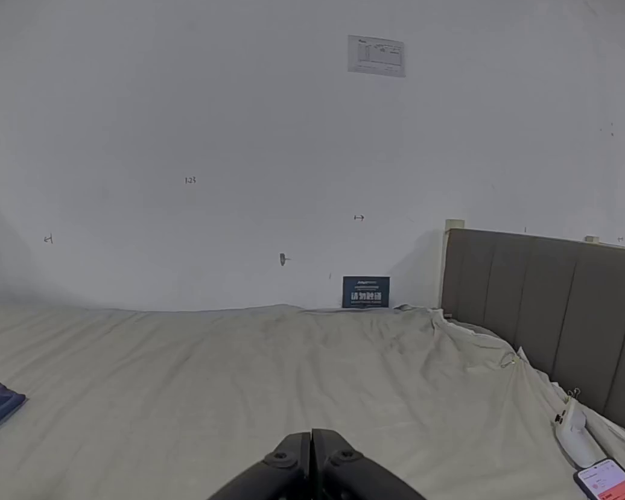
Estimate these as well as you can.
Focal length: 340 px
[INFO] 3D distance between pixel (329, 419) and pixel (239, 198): 86.9 centimetres
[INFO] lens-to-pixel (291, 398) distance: 55.9 centimetres
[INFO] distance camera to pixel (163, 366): 66.2 centimetres
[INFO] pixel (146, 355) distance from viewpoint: 70.7 centimetres
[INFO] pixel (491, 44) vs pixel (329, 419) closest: Pixel (329, 419)
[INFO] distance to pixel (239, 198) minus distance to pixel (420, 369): 52.4 centimetres
